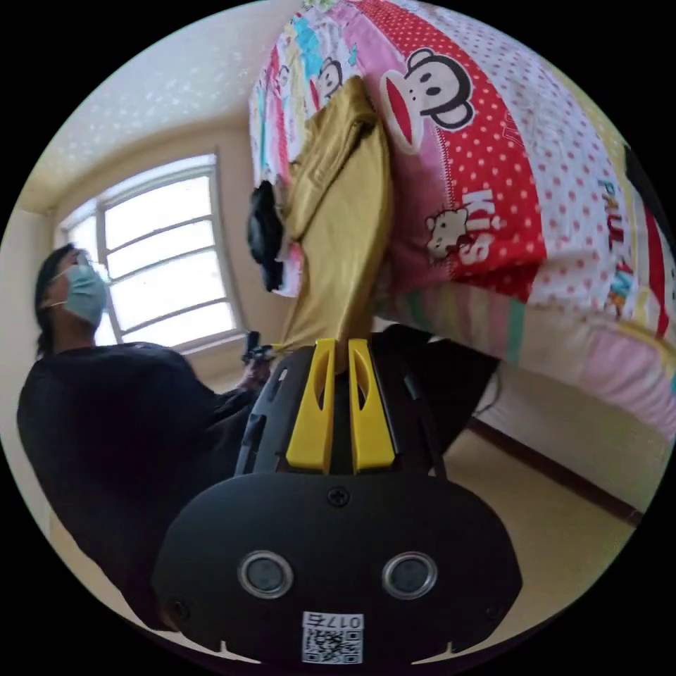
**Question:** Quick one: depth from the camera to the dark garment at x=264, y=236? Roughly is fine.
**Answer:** 0.70 m

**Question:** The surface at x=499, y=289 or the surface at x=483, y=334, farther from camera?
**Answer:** the surface at x=483, y=334

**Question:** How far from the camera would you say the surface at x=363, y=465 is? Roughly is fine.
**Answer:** 0.06 m

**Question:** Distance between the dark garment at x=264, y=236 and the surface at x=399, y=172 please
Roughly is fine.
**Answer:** 0.64 m

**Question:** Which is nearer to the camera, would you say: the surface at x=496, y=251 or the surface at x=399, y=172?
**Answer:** the surface at x=496, y=251

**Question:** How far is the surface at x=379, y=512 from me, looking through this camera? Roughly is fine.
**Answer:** 0.04 m

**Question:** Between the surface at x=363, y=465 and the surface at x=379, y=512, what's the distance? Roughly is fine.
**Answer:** 0.02 m

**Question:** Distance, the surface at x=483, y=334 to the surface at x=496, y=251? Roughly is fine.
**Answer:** 0.11 m

